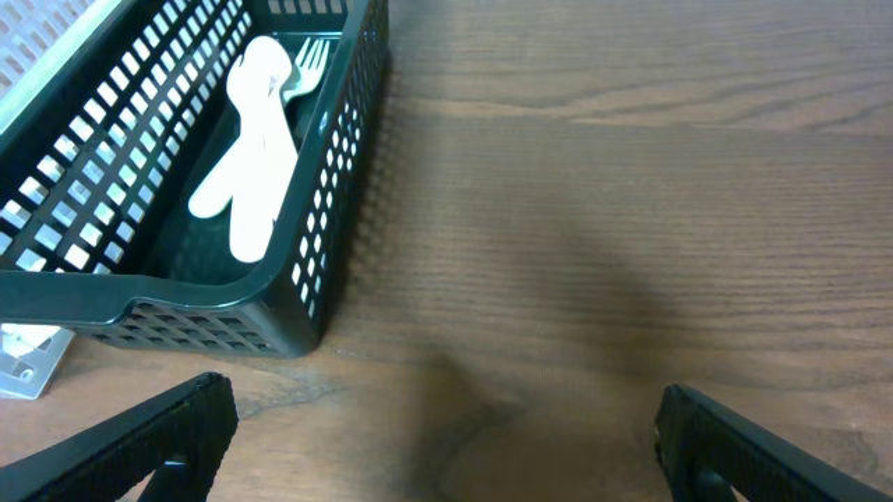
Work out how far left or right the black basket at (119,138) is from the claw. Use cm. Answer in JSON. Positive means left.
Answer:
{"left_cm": 16.2}
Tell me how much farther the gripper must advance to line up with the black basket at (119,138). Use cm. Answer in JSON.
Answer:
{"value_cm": 15.3}
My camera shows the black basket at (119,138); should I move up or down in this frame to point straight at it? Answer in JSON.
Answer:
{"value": "up"}
